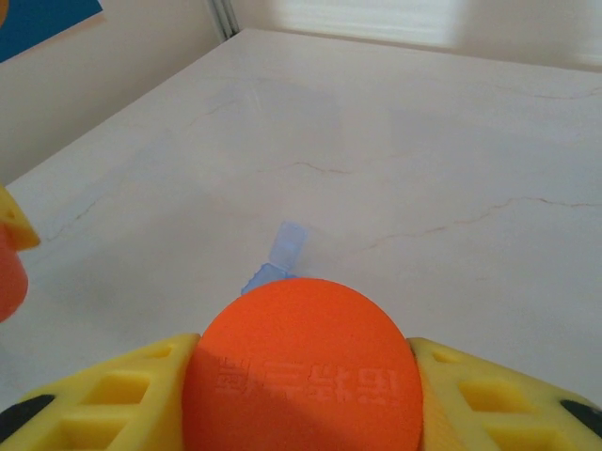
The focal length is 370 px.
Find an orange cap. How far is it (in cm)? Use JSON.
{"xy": [304, 366], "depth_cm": 7.6}
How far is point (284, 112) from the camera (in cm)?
53.4
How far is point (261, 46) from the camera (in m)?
0.711
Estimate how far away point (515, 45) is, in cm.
49.5
